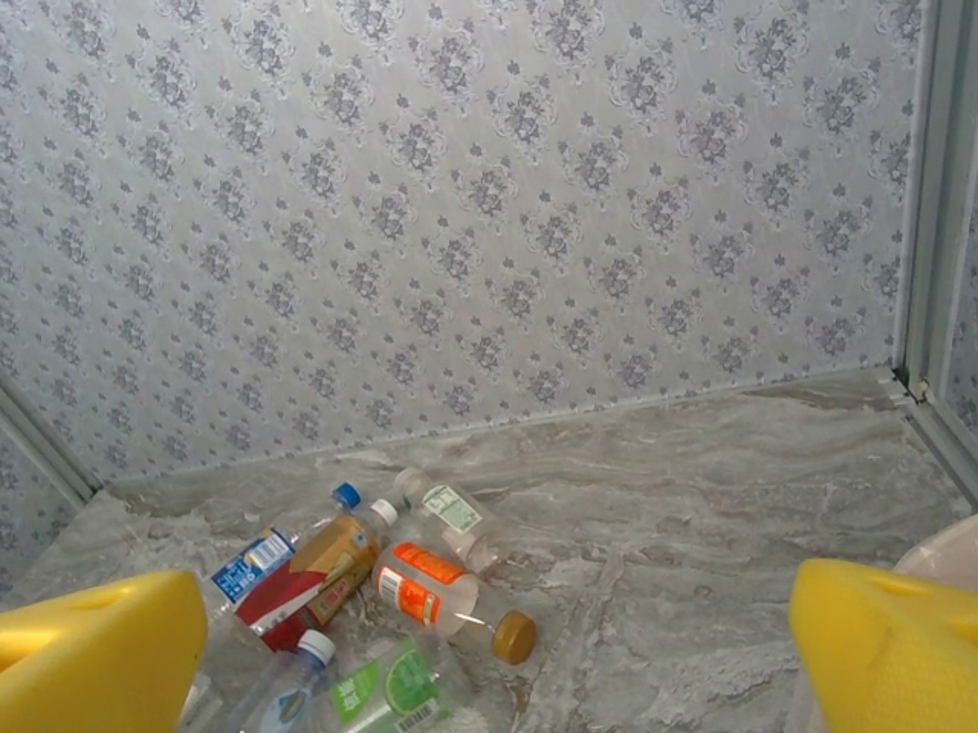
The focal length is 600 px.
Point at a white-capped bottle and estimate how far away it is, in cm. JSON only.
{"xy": [456, 523], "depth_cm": 57.7}
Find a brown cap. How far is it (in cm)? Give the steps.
Location: (514, 640)
Opposite edges: (504, 660), (526, 615)
Size in pixels = sqrt((526 - 504)**2 + (660 - 615)**2) = 50 px
Actual size ~ 3.9 cm
Distance from the camera = focal length * actual size / size in pixels = 600 * 3.9 / 50 = 46.8 cm
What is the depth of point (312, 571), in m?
0.571
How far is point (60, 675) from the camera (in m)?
0.065
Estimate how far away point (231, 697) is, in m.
0.553
